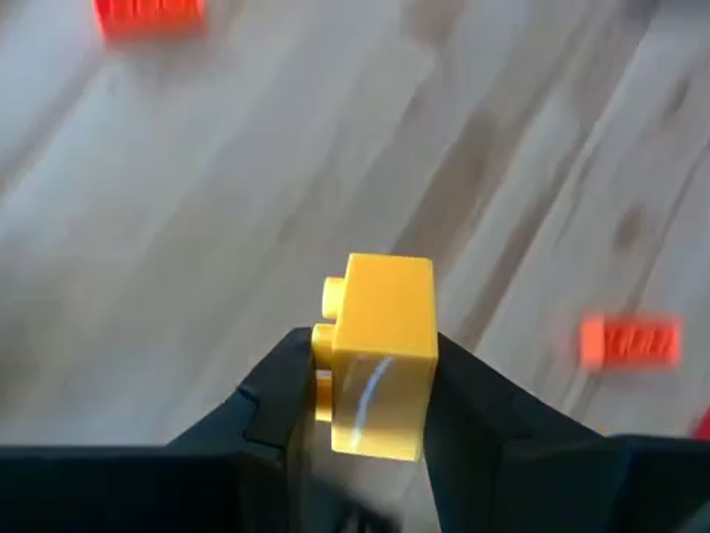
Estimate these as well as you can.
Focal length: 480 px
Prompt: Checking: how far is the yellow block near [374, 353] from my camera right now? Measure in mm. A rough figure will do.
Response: 87

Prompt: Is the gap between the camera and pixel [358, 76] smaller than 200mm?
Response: nope

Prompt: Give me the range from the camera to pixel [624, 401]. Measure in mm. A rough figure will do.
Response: 371

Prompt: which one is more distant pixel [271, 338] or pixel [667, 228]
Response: pixel [667, 228]

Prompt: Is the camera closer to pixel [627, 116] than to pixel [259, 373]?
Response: nope

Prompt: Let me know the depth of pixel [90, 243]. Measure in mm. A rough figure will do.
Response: 288

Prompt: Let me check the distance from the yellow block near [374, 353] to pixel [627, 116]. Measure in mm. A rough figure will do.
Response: 400

